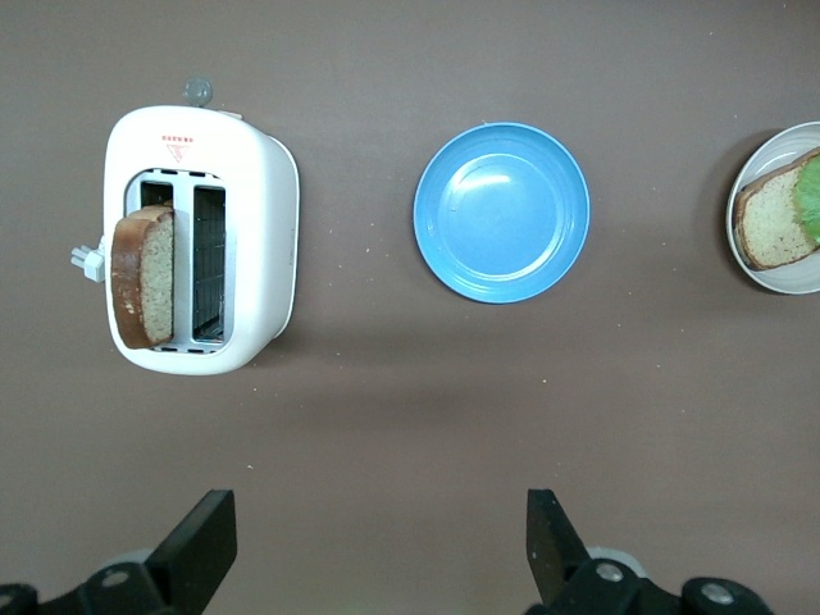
1. Using the camera axes x right, y down, z forward, what are the x, y, z coordinates of the toaster in cm?
(-15.1, -11.0, 39.5)
2. With axes x right, y down, z forward, give the vector in cm that goes from the camera to the slice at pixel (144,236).
(-19.1, -5.4, 34.8)
